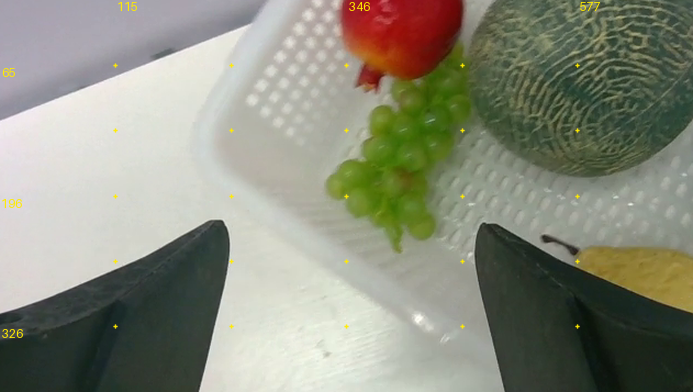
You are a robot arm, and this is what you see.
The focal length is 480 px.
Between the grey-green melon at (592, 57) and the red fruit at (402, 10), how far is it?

4.0 inches

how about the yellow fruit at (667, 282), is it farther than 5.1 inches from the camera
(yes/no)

yes

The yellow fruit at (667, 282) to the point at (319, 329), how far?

8.1 inches

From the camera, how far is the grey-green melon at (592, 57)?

7.8 inches

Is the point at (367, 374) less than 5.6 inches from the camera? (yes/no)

no

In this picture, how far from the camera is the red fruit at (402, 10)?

9.9 inches

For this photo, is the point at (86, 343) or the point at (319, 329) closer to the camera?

the point at (86, 343)

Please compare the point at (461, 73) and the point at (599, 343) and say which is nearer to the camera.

the point at (599, 343)

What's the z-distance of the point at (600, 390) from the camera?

2.9 inches

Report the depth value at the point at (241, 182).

9.9 inches

